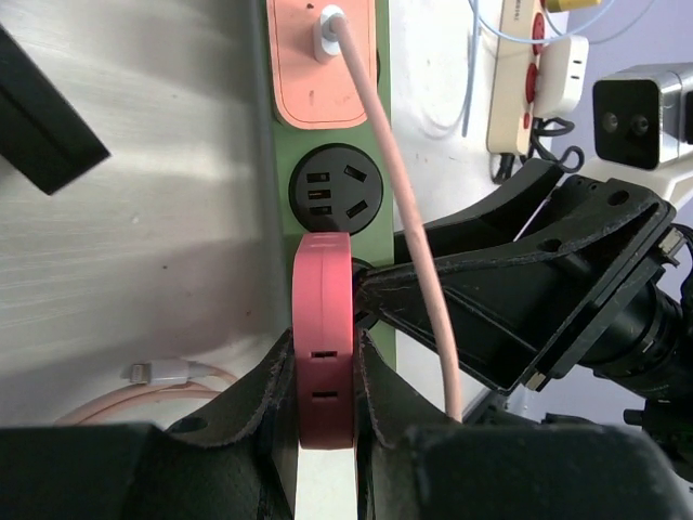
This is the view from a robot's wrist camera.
> Find the distance between point (162, 307) and the camera. (Unit: millimeters) Just the number.
152
> Point (328, 77) from point (347, 481), distance in millimeters? Just the number.
254
> Kindly provide the distance between point (509, 137) and point (476, 64). (Unit: millimeters) Just the number.
77
